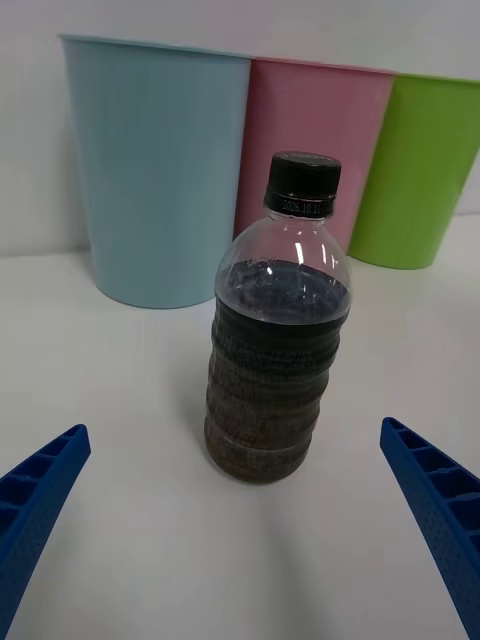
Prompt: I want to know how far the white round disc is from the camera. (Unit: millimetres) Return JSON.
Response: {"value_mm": null}

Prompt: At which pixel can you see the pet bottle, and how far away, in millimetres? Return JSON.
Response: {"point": [277, 330], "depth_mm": 179}

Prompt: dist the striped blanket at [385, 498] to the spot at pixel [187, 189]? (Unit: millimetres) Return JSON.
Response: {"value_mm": null}

